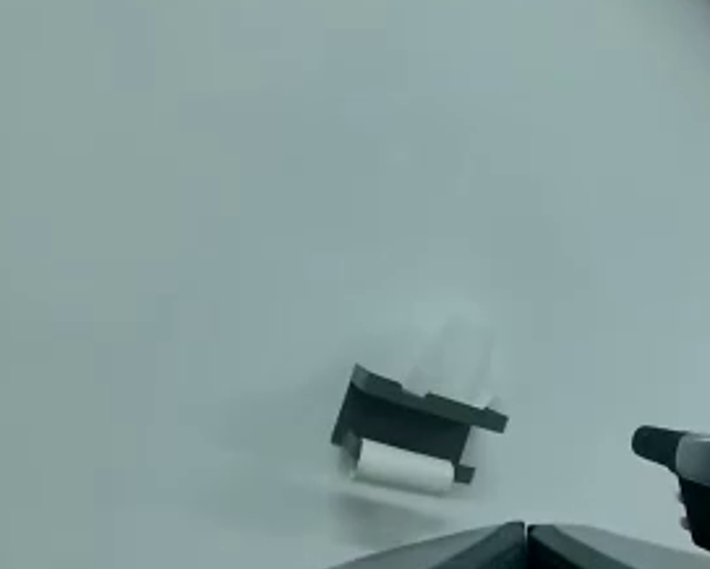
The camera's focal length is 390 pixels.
Q1. What's the depth of the spot at (285, 411) in this frame? Tell me briefly.
A1. Around 457 mm.

Q2. Camera-to-spot at (531, 486) range? Tell me briefly.
A2. Estimated at 487 mm.

Q3. Tell me the distance from the viewpoint to the spot at (533, 309). Answer in a sentence.
A3. I'd estimate 521 mm.

